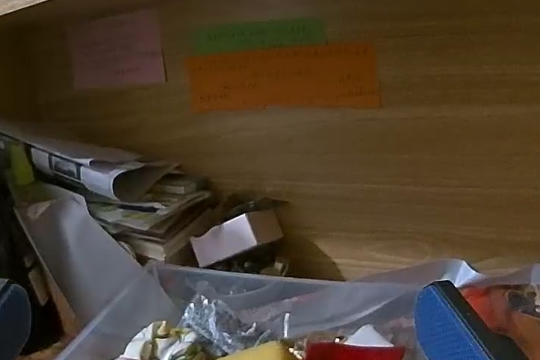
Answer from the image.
Q: open gripper how much for the paper @ x=322, y=75?
A: About 57 millimeters.
Q: camera to the paper @ x=322, y=75 distance pls
A: 431 millimeters from the camera.
